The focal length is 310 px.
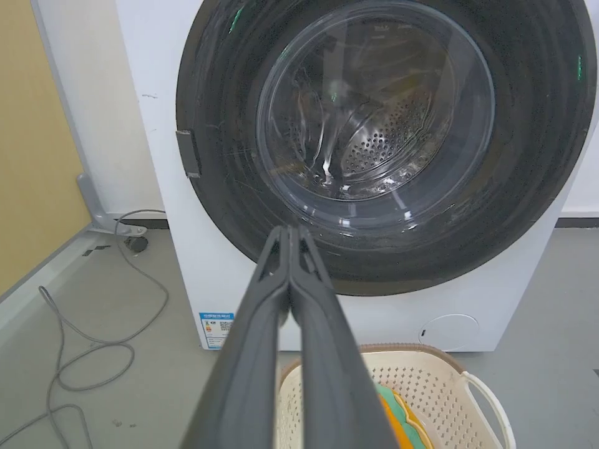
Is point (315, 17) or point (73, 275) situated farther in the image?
point (73, 275)

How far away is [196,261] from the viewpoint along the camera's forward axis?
1.724 feet

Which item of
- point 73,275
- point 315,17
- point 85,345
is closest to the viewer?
point 315,17

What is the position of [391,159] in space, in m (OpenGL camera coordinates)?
(0.141, 0.099, -0.469)

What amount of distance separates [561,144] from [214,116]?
1.384 feet

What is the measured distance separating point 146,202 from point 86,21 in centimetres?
56.7

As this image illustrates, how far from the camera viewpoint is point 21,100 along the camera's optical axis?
0.75 m

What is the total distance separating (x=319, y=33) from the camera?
1.176ft

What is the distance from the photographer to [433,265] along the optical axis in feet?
1.52

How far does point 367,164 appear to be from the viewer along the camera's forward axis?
0.48 metres

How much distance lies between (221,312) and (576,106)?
2.002 ft

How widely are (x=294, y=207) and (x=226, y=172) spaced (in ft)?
0.40

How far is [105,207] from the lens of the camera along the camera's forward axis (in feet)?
3.59

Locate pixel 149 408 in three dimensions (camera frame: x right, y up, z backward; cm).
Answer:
(-29.1, -35.7, -58.3)

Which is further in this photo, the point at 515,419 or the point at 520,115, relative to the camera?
the point at 515,419

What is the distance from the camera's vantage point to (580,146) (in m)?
0.34

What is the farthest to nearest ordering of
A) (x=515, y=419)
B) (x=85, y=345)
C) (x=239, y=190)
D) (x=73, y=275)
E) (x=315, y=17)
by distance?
(x=73, y=275) > (x=85, y=345) > (x=515, y=419) > (x=239, y=190) > (x=315, y=17)

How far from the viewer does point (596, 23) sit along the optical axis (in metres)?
0.32

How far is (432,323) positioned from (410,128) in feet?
1.22

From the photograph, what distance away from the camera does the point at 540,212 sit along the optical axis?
0.40 m

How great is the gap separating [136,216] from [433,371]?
1.05m

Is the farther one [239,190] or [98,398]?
[98,398]

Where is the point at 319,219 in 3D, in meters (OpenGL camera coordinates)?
(0.032, 0.007, -0.493)
